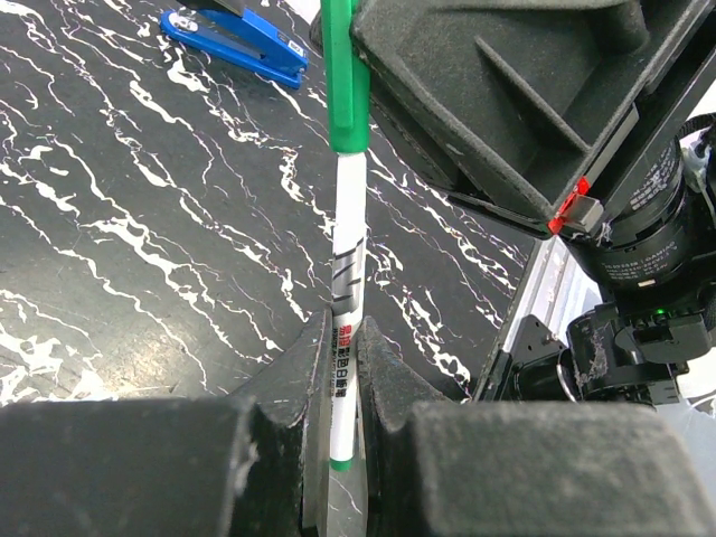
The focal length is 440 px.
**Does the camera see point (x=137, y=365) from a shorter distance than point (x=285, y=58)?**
Yes.

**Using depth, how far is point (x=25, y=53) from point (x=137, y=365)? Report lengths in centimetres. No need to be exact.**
27

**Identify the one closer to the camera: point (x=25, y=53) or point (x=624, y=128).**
point (x=624, y=128)

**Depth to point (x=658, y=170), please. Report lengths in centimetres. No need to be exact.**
16

